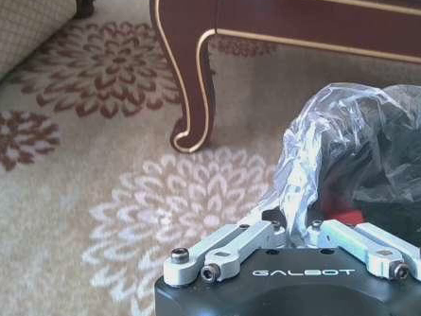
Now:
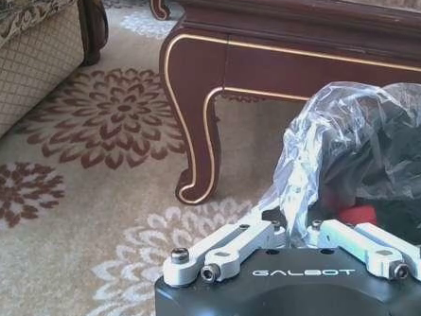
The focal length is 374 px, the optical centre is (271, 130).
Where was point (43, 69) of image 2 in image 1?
[34, 18]
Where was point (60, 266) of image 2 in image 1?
[56, 207]
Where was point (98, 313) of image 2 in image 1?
[95, 250]
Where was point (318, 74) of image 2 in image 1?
[313, 16]
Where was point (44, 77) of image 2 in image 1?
[36, 26]
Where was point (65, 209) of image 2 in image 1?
[61, 155]
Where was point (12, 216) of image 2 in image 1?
[9, 160]
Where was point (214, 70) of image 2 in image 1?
[206, 11]
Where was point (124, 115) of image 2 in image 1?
[119, 67]
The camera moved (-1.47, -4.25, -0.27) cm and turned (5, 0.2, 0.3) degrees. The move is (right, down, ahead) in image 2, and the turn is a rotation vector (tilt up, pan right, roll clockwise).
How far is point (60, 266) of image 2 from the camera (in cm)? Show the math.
In image 1: (56, 207)
Lens distortion: small
Without the rotation = (56, 207) rotated by (-5, -0.2, -0.3) degrees = (50, 243)
Disparity in y = 243 - 266 = -23 px
Pixels from centre = 243 - 130 = 113 px
Depth = (focal length * move down - pixels from centre * move ahead) / disparity = (374 * (-4.25) - 113 * (-0.27)) / (-23) = (-1589.5 - (-30.51)) / (-23) = -1558.99 / (-23) = 67.8 cm
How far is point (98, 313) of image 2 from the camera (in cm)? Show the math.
In image 1: (95, 250)
Lens distortion: small
Without the rotation = (95, 250) rotated by (-5, -0.2, -0.3) degrees = (88, 288)
Disparity in y = 288 - 313 = -25 px
Pixels from centre = 288 - 130 = 158 px
Depth = (focal length * move down - pixels from centre * move ahead) / disparity = (374 * (-4.25) - 158 * (-0.27)) / (-25) = (-1589.5 - (-42.66)) / (-25) = -1546.84 / (-25) = 61.9 cm
